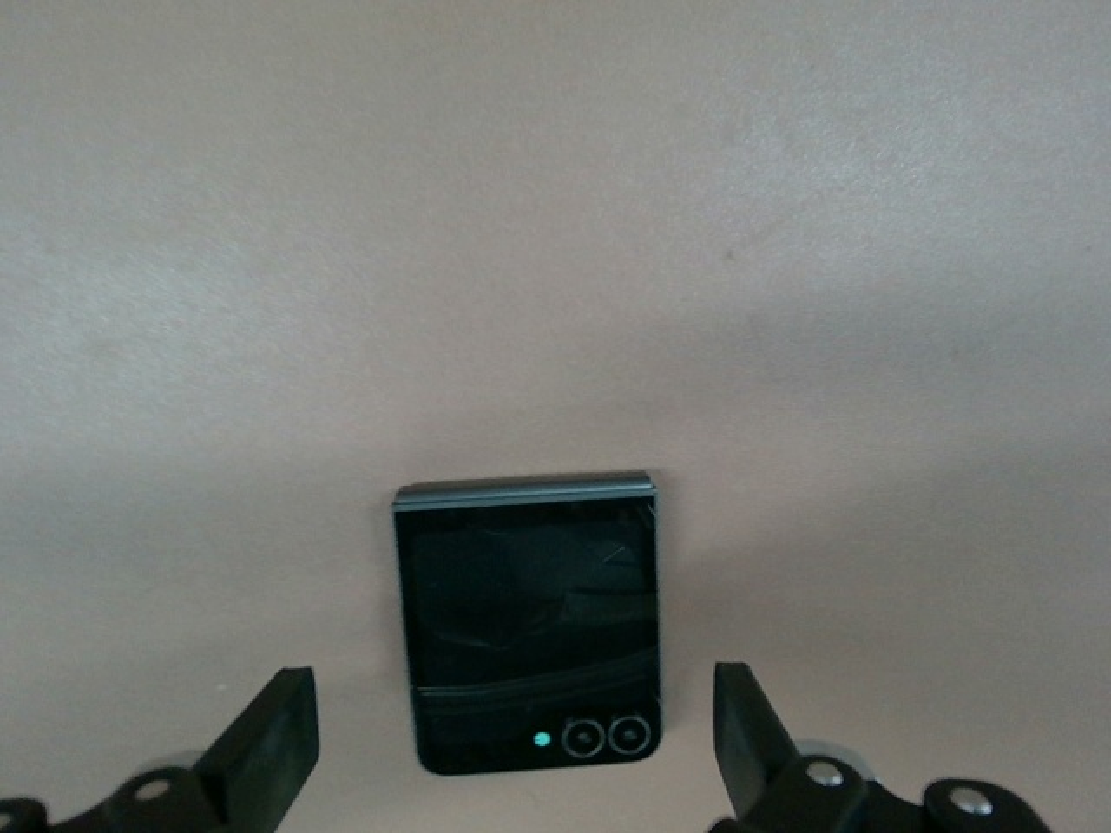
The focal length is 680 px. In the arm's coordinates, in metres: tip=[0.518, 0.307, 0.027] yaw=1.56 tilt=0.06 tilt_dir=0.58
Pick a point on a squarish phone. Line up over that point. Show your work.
Squarish phone: at (530, 625)
Going straight down, the gripper lands at: (520, 638)
Error right in the image ~ 0.002 m
Error up in the image ~ 0.003 m
Image right, in the arm's axes = (cos(yaw), sin(yaw)) = (cos(1.56), sin(1.56)) = (0.011, 1.000)
Image up, in the arm's axes = (-sin(yaw), cos(yaw)) = (-1.000, 0.011)
Move = error right * image right + error up * image up = 0.002 * (0.011, 1.000) + 0.003 * (-1.000, 0.011) = (-0.003, 0.002) m
Goal = tip + move = (0.518, 0.307) + (-0.003, 0.002) = (0.515, 0.309) m
Length of the move = sqrt((-0.003)**2 + 0.002**2) = 0.004 m
Lined up before the move (within 0.02 m)? 0.004 < 0.02, so yes
